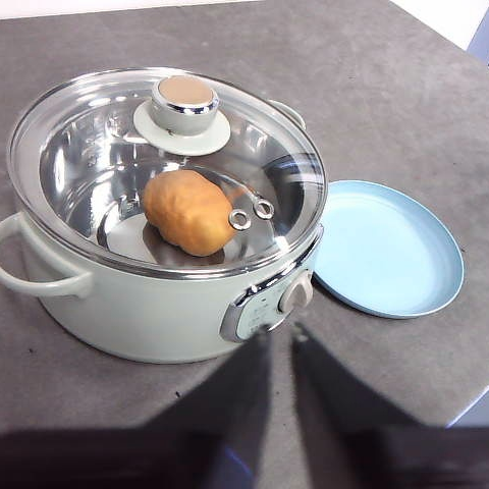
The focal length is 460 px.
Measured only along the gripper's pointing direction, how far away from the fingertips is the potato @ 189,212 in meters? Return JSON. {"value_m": 0.249}
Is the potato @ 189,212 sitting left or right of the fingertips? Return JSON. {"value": "left"}
